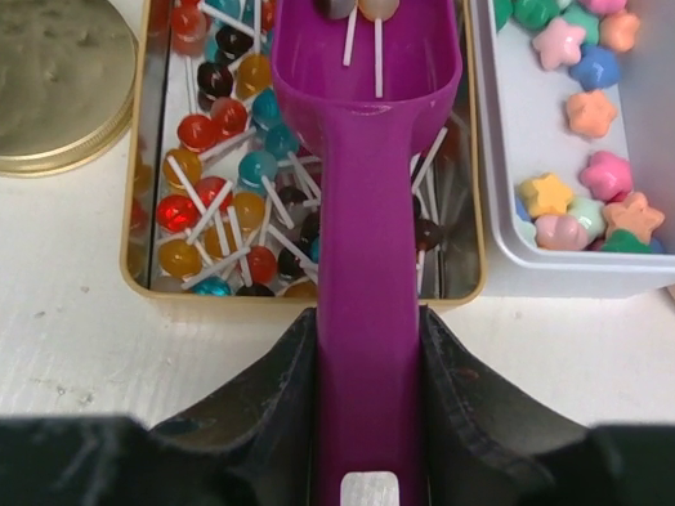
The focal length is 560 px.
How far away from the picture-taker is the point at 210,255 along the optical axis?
0.683 feet

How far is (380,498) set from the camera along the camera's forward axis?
10.2cm

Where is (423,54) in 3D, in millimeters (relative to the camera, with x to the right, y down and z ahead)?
(29, -66, 184)

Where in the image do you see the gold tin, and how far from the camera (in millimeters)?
(215,290), 202 millimeters

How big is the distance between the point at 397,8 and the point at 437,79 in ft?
0.128

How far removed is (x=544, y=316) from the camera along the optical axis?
0.771ft

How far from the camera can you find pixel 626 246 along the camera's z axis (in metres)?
0.216

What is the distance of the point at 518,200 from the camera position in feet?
0.774

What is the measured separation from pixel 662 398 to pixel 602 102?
136 mm

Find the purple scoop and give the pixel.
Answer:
(370, 197)

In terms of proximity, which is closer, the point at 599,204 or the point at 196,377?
the point at 196,377

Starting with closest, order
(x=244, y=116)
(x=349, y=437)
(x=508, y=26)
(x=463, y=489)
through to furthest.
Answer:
(x=463, y=489), (x=349, y=437), (x=244, y=116), (x=508, y=26)

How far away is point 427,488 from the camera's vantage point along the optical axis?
106 millimetres

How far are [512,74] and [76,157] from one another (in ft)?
0.635

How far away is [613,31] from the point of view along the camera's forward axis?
0.845 ft

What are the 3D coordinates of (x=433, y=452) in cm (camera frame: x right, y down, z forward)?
(1.7, 3.5, 9.6)

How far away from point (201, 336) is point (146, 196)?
0.180 ft

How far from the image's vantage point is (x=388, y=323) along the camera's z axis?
0.117m

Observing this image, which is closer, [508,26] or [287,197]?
[287,197]
